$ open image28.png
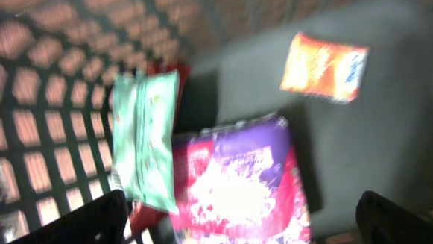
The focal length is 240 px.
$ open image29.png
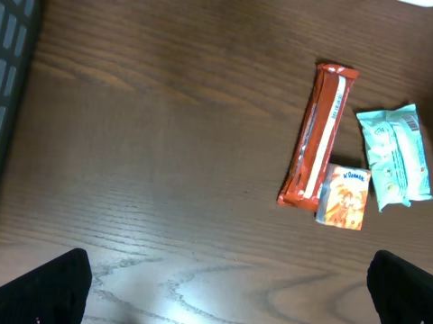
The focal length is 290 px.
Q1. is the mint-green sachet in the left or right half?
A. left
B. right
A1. B. right

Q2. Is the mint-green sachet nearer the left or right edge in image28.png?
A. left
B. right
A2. A. left

